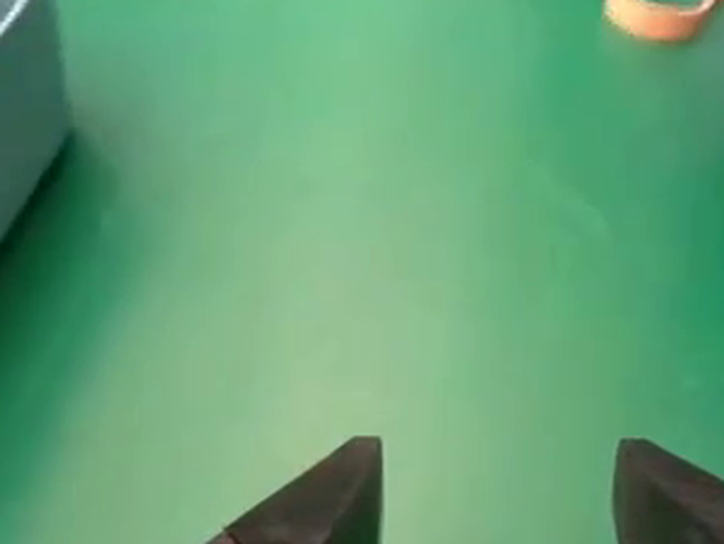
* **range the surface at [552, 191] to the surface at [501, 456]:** 13 centimeters
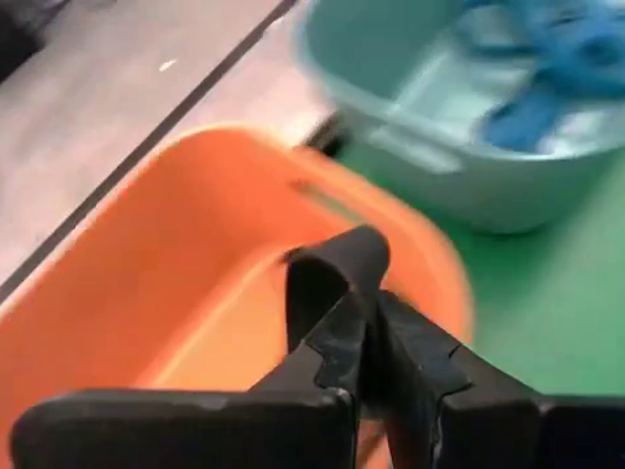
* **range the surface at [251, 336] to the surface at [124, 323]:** 8 centimeters
